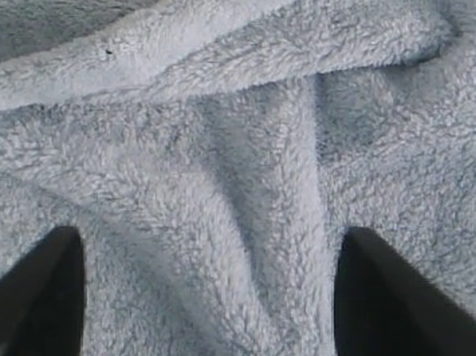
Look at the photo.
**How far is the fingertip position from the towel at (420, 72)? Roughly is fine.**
Distance is 0.13 metres.

